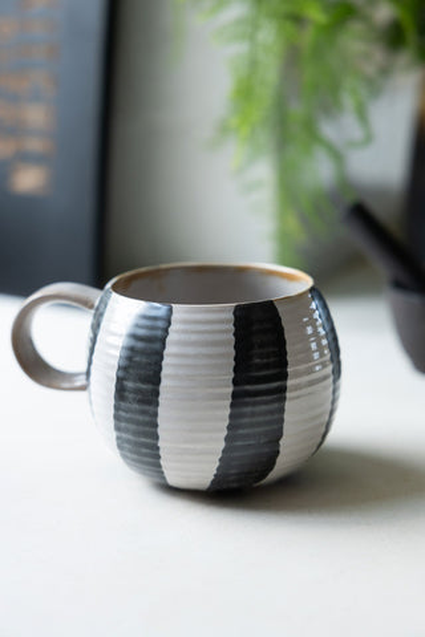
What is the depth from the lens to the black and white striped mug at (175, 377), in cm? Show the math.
Edges: (12, 350), (340, 350)
Physical size across the line of sight ≈ 16.8 cm
Size in pixels = 340 - 12 = 328 px
Focal length ≈ 830 px
Distance = focal length * physical size / size in pixels = 830 * 16.8 / 328 = 42.5 cm
